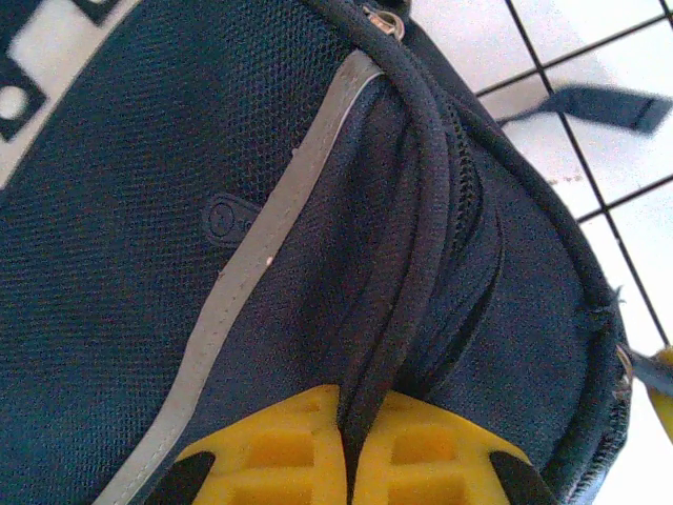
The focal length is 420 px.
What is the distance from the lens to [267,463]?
0.067 m

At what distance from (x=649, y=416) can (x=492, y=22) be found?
0.270m

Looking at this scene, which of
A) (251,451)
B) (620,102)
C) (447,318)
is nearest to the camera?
(251,451)

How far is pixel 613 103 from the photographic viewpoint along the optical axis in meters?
0.263

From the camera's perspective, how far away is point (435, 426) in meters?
0.071

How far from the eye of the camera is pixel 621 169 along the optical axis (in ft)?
0.879

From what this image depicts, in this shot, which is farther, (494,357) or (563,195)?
(563,195)

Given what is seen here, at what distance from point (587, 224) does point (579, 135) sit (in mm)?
58

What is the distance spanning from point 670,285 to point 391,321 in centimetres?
28.5

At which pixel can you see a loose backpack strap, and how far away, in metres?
[605, 105], 0.264 metres

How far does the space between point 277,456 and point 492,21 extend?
292 mm

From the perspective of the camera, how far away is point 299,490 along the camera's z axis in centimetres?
5.8

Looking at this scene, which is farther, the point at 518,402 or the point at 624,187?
the point at 624,187

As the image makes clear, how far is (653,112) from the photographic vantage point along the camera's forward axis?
263 mm

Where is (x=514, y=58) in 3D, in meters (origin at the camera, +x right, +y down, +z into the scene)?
(0.116, -0.127, 0.266)

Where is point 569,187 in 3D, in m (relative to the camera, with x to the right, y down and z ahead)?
(0.150, -0.043, 0.265)

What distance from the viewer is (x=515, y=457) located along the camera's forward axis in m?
0.063

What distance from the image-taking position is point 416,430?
71 millimetres
